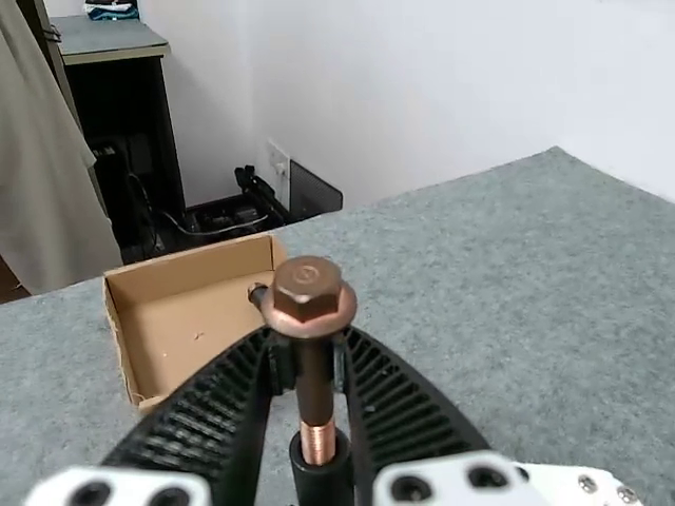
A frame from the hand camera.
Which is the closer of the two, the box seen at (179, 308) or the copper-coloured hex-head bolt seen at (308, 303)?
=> The copper-coloured hex-head bolt
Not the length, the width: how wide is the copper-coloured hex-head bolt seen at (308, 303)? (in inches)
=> ~0.9 inches
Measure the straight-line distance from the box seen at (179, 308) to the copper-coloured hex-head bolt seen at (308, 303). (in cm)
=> ~35.2 centimeters
